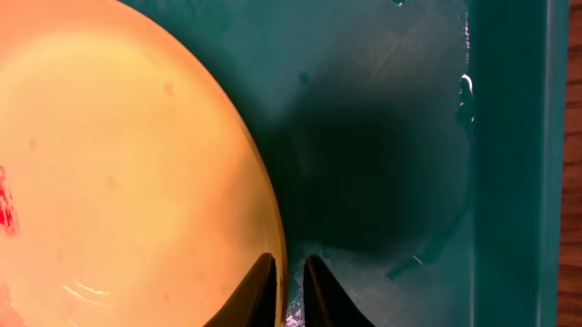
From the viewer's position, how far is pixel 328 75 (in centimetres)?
9.9

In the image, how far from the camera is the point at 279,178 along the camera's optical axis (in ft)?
0.35

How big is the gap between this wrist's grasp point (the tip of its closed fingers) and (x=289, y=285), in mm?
20

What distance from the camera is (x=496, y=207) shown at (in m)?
0.09

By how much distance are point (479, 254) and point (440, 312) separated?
0.082ft

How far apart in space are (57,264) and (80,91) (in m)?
0.08

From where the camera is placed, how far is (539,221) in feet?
0.27

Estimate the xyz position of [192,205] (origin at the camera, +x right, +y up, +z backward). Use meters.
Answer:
(-0.037, -0.017, -0.113)

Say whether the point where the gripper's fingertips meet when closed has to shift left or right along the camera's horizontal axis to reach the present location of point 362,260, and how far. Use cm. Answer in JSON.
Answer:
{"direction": "right", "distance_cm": 2.7}

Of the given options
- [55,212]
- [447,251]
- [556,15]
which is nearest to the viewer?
[556,15]

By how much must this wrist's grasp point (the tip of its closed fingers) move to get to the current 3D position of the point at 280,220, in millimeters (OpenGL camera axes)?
(-3, 14, -14)

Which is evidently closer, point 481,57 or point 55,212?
point 481,57

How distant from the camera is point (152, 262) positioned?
12.1 centimetres

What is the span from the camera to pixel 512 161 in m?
0.09

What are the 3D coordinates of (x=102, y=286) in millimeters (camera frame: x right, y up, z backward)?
(-82, -55, -130)

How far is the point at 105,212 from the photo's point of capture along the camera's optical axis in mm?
123

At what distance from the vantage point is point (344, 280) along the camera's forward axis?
10.8 centimetres

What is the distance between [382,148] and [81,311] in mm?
150

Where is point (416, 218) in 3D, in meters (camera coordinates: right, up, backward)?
(0.043, -0.019, -0.099)

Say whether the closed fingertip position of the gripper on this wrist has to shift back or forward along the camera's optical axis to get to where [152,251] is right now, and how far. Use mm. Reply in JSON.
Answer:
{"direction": "forward", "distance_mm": 26}

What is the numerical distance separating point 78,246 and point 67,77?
0.07 m

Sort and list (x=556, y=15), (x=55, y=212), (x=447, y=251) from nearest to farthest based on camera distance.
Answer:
(x=556, y=15)
(x=447, y=251)
(x=55, y=212)

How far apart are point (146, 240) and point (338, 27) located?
0.358ft

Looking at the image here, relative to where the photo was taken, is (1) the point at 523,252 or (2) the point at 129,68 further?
(2) the point at 129,68

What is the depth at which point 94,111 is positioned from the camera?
0.12 metres

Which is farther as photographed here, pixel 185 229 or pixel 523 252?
pixel 185 229
